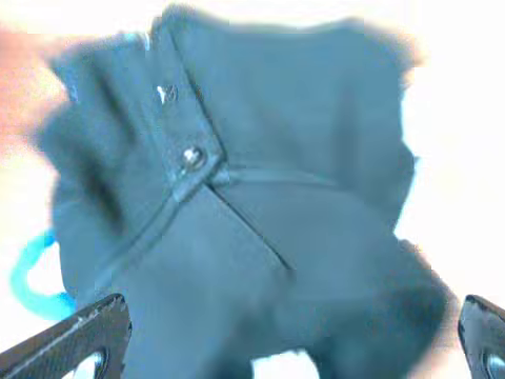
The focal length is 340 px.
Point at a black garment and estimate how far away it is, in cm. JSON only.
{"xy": [245, 242], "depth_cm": 15.6}
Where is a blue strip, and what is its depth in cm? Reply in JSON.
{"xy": [21, 278], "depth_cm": 23.5}
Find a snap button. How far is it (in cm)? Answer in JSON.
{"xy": [189, 158], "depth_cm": 16.7}
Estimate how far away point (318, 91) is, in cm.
19.4
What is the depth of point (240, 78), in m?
0.19
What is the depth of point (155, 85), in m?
0.18
